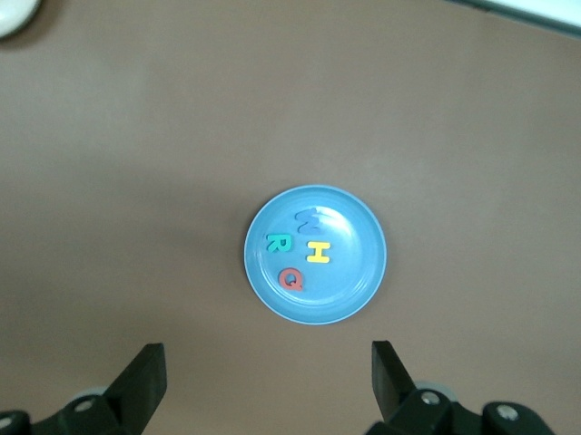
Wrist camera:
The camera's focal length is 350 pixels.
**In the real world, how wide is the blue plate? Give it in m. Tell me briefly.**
The true width of the blue plate is 0.197m.

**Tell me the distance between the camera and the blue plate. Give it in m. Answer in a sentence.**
The distance between the camera and the blue plate comes out to 0.503m.

